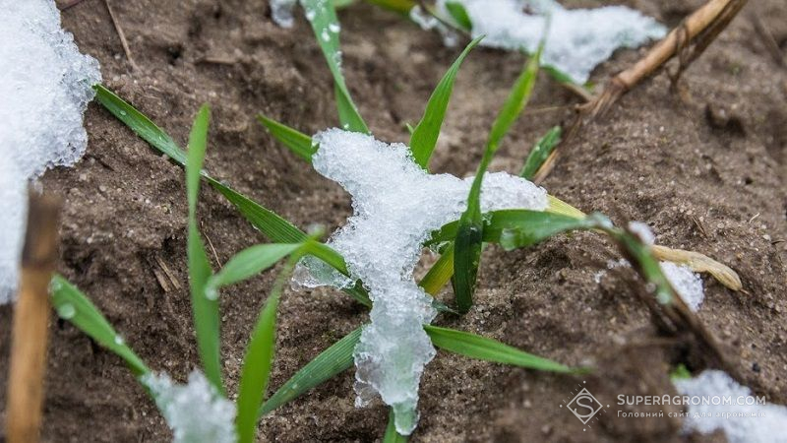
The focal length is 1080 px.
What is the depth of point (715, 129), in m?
0.295
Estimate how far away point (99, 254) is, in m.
0.233
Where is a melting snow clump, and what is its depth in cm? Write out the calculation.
Location: (397, 253)
Opposite edges: (397, 427), (400, 144)
Size in the image = sqrt((400 - 397)^2 + (427 - 144)^2) = 283 px
Real size: about 6.3 cm
Depth = focal length * real size / size in the image = 1080 * 6.3 / 283 = 24.0 cm
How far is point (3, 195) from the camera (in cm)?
22.5
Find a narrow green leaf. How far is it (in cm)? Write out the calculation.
Location: (200, 259)
Opposite edges: (200, 109), (219, 391)
Size in the image = sqrt((219 - 200)^2 + (391 - 109)^2) = 283 px
Real size: about 5.7 cm
Depth = focal length * real size / size in the image = 1080 * 5.7 / 283 = 21.8 cm
